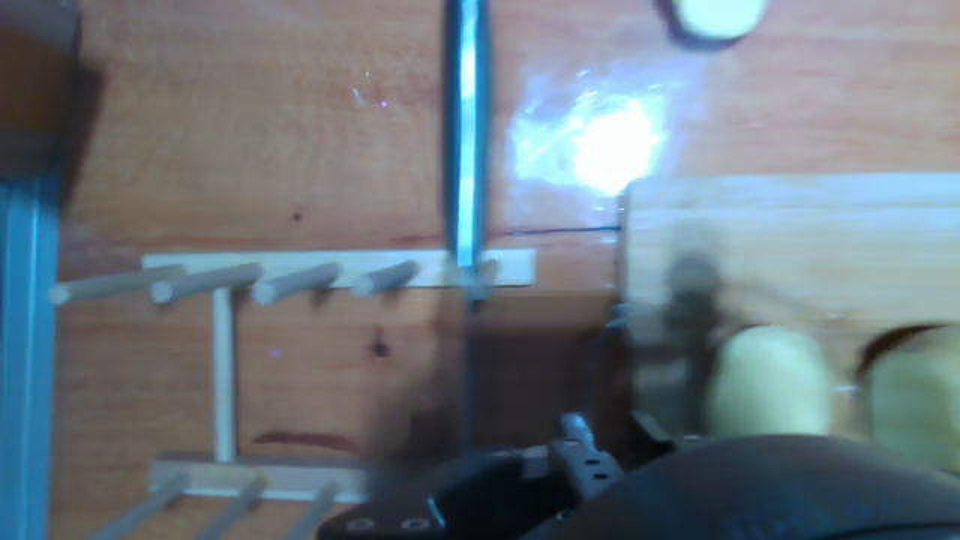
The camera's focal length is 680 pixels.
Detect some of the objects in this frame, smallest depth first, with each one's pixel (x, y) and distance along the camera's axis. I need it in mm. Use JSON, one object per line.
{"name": "peeled potato", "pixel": [914, 408], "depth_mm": 294}
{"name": "wooden cutting board", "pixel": [852, 261], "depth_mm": 345}
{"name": "brown cardboard box", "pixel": [38, 38], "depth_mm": 347}
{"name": "peeled potato", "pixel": [765, 380], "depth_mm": 354}
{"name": "light blue plastic object", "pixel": [29, 209], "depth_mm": 392}

